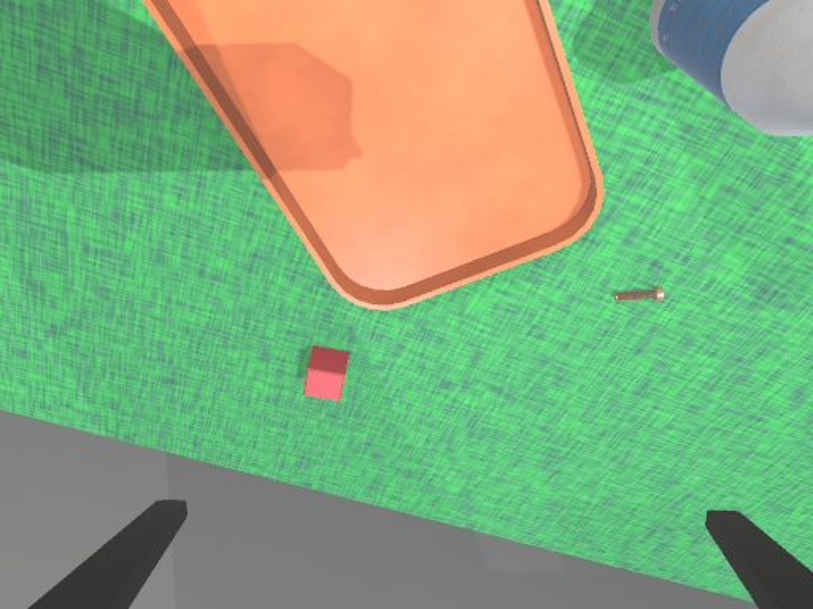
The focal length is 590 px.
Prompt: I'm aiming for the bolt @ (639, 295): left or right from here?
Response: My answer: right.

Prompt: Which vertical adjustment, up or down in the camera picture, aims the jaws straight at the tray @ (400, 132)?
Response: Camera frame says up.

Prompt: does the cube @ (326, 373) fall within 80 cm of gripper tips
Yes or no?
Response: yes

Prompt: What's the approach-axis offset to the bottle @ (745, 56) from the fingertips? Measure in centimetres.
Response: Something like 13.7 cm.

